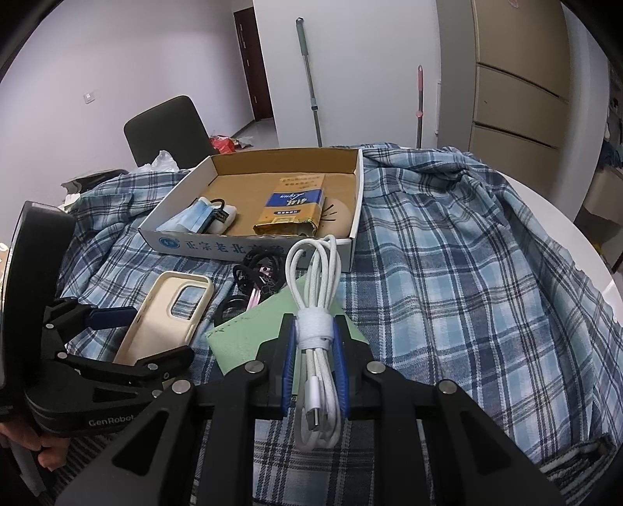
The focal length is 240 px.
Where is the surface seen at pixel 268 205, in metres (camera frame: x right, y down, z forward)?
(-0.041, -0.053, 0.228)

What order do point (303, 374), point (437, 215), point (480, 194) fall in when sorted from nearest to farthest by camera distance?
point (303, 374) < point (480, 194) < point (437, 215)

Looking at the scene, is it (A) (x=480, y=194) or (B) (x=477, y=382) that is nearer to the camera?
(B) (x=477, y=382)

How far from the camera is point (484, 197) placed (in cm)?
19.2

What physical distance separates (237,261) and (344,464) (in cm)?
19.5

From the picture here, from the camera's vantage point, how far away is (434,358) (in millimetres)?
132

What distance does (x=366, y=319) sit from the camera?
0.173 m

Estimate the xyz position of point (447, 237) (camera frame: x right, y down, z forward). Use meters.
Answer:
(0.143, -0.024, 0.220)

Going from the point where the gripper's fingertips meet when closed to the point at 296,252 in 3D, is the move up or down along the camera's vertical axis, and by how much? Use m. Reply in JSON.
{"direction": "up", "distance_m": 0.041}

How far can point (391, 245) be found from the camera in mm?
211

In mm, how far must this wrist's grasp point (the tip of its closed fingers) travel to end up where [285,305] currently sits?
42

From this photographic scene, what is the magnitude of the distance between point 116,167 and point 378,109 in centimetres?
189.0

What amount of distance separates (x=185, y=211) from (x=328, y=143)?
125.3 centimetres

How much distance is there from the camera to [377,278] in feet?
0.651

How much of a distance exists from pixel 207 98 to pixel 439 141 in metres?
2.683

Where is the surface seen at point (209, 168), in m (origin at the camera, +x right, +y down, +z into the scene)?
(-0.163, -0.148, 0.343)

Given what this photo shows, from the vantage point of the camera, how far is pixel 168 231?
0.214 meters

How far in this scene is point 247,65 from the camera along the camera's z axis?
9.297 ft

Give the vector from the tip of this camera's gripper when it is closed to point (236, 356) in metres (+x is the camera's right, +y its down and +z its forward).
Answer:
(-0.051, 0.029, 0.019)

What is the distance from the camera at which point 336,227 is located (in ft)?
0.720

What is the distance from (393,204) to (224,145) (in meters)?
2.402

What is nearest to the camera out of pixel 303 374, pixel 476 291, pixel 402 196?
pixel 303 374

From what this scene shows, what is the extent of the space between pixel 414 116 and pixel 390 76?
0.268 metres

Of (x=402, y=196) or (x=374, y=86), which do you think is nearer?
(x=402, y=196)

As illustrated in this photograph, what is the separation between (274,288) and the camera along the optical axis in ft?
0.565

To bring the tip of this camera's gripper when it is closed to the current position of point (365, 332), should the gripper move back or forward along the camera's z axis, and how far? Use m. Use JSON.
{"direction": "forward", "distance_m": 0.036}

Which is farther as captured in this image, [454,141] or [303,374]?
[454,141]
